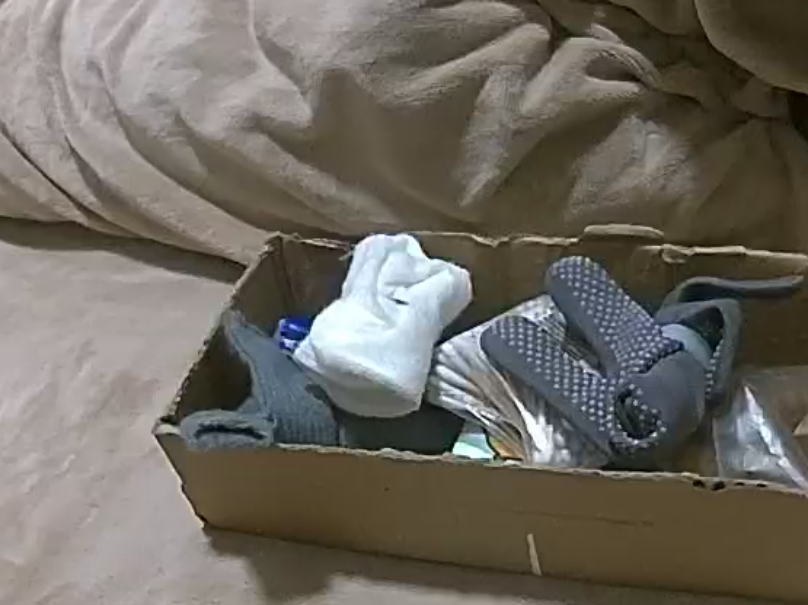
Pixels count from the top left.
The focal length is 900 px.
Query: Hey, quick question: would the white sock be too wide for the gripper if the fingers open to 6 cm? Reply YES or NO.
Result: NO
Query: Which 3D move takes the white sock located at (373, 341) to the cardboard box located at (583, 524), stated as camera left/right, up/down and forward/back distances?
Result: right: 7.1 cm; down: 6.2 cm; back: 2.0 cm
